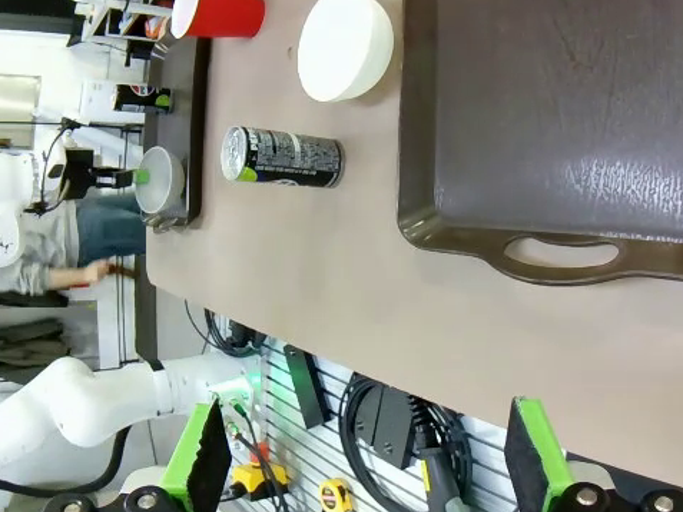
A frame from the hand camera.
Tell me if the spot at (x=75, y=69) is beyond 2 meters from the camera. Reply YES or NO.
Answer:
YES.
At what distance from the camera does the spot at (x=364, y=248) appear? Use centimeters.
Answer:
49.8 centimeters.
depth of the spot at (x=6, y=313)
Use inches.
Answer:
127.8 inches.
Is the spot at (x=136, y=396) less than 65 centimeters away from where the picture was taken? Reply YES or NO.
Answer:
NO.
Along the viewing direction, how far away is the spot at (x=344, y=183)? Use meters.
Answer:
0.520 meters.
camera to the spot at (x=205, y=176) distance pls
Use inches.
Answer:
31.8 inches.
